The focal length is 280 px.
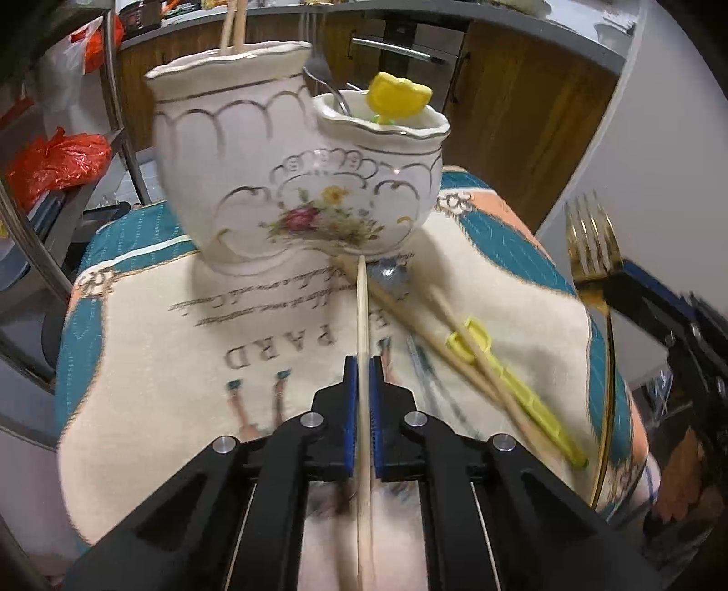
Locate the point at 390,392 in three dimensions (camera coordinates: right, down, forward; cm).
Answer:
(1.0, 3.3, 9.3)

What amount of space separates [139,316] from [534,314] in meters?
0.28

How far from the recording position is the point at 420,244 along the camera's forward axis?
210 mm

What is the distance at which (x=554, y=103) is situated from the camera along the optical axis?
0.32 m

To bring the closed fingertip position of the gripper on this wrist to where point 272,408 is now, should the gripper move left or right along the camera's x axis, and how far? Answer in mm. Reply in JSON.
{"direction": "left", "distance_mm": 43}

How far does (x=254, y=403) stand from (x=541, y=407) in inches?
6.49

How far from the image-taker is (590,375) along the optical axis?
15.7 cm

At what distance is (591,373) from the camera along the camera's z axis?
15.8cm

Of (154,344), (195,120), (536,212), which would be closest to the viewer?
(195,120)

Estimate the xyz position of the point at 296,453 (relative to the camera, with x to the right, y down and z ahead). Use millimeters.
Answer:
(-17, 42, 65)

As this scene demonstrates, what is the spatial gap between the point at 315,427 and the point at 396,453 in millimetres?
25

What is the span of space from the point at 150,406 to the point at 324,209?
5.73 inches

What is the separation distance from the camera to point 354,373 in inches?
4.26

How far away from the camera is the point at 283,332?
151 mm

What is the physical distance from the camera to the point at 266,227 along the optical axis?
0.14m

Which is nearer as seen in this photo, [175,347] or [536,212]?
[175,347]

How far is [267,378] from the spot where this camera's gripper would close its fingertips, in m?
0.05

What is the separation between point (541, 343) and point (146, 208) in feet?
1.11

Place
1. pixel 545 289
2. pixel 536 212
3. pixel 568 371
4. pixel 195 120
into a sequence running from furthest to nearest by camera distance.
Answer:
pixel 536 212
pixel 545 289
pixel 568 371
pixel 195 120

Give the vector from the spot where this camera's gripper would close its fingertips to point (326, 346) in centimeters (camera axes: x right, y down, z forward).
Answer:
(-1.8, -0.9, 2.0)

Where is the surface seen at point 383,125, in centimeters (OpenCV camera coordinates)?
(1.0, -8.0, 11.1)

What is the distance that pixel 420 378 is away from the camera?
14.7 cm

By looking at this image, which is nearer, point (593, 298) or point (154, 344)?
point (593, 298)

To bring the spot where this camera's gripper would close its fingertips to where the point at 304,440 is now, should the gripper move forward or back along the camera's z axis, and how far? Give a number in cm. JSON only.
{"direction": "back", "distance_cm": 5.9}

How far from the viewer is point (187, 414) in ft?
0.38

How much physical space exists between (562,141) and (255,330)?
0.56 metres
